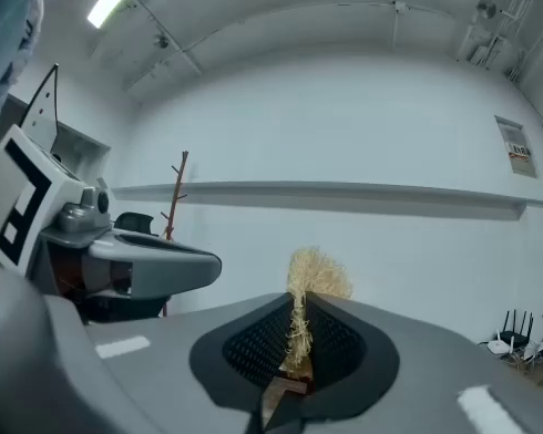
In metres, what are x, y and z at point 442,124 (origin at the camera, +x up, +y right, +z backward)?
(0.656, 1.175, -0.705)

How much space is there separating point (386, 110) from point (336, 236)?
98.7cm

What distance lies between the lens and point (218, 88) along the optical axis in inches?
64.25

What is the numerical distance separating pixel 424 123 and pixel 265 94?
133.7 cm

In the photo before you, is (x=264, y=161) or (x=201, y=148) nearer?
(x=264, y=161)

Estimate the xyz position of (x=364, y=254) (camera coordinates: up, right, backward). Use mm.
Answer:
(-244, 583, -952)

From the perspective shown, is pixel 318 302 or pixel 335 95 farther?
pixel 335 95

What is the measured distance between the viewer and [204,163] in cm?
142.6

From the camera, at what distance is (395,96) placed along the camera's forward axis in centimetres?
86.8

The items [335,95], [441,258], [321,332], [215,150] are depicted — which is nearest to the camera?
[321,332]

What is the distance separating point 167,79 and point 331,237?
11.057 ft

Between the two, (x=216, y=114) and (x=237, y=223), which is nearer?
(x=237, y=223)

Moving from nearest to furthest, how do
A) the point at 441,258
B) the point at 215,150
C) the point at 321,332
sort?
the point at 321,332 → the point at 441,258 → the point at 215,150

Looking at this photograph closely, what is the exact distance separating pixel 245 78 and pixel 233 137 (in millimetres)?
827

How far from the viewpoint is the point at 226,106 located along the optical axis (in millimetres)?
1488

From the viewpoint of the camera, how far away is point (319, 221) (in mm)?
1103

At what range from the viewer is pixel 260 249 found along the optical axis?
1236 mm

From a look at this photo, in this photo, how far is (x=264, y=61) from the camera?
1457 millimetres

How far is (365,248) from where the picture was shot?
95.5 centimetres

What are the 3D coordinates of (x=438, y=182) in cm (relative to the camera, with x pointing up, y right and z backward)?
(20.7, 99.2, -69.7)

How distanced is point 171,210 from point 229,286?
0.770 meters

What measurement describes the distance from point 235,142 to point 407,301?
1727 millimetres

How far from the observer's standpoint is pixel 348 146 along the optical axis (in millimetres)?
958
